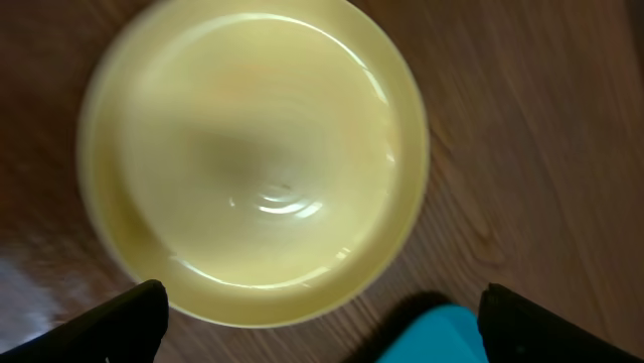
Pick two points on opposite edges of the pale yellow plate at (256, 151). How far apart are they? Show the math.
Real size ≈ 21.3 cm
Edges: (77, 163), (428, 163)
Size in pixels = 428 - 77 = 351 px
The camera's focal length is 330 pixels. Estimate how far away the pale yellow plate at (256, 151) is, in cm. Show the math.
Depth = focal length * real size / size in pixels = 330 * 21.3 / 351 = 20.0 cm
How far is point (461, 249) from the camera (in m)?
0.28
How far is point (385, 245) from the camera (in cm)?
23.2
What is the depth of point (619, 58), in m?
0.33
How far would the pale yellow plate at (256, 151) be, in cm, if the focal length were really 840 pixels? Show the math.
Depth = focal length * real size / size in pixels = 840 * 21.3 / 351 = 51.0 cm
